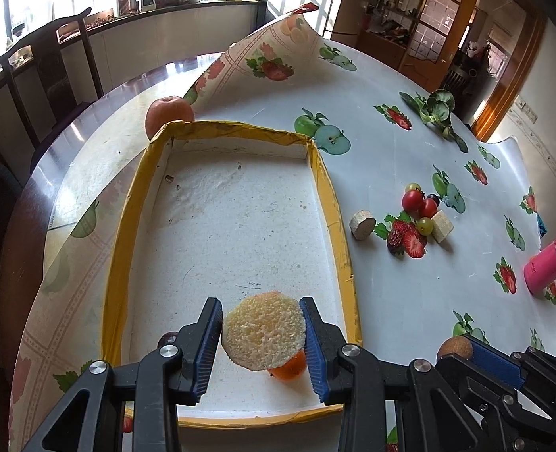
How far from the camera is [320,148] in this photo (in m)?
0.345

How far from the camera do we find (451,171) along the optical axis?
0.392 meters

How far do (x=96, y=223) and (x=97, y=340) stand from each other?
117 millimetres

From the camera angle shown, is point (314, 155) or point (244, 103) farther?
point (244, 103)

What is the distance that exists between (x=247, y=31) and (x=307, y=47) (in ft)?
4.488

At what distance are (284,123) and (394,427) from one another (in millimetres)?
410

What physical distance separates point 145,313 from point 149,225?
0.091 m

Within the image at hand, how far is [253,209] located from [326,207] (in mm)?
77

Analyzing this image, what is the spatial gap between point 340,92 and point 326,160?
180mm

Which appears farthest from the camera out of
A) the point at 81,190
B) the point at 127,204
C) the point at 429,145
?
the point at 429,145

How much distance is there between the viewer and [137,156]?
0.901 feet

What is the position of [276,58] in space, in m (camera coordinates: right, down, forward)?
(0.003, -0.331, 0.403)

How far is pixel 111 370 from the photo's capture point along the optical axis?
0.191 ft

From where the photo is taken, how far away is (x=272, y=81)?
38.8 centimetres

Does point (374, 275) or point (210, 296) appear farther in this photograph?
point (374, 275)

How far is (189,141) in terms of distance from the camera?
10.84 inches

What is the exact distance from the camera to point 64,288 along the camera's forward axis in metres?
0.146

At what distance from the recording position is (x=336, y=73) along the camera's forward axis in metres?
0.428

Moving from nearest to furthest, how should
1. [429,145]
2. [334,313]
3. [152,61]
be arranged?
[334,313] → [429,145] → [152,61]

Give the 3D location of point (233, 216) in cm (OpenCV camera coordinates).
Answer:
(-4.6, -1.0, 25.0)

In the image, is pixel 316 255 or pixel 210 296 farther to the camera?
pixel 316 255

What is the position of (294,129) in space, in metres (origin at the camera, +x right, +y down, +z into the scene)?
(0.027, -0.147, 0.353)

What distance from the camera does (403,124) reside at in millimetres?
408
